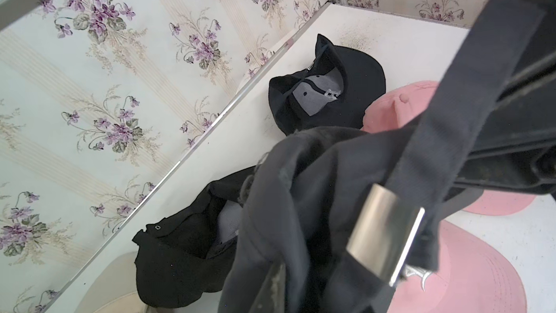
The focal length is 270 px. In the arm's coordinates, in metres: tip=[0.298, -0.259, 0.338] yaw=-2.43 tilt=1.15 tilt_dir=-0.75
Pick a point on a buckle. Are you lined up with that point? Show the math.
Buckle: at (384, 234)
Where the gripper would land, going straight down: (312, 274)
Error right in the image ≈ 0.027 m
Error up in the image ≈ 0.004 m
Image right, in the arm's axes = (cos(yaw), sin(yaw)) = (cos(-2.43), sin(-2.43)) = (-0.757, -0.653)
Image up, in the arm's axes = (-sin(yaw), cos(yaw)) = (0.653, -0.757)
Move = error right · image right + error up · image up = 0.027 · (-0.757, -0.653) + 0.004 · (0.653, -0.757) = (-0.018, -0.021) m
Goal = tip + move = (0.298, -0.259) + (-0.018, -0.021) = (0.280, -0.280) m
Length of the move = √((-0.018)² + (-0.021)²) = 0.028 m
Lined up (within 0.02 m)? 0.028 ≥ 0.02, so no
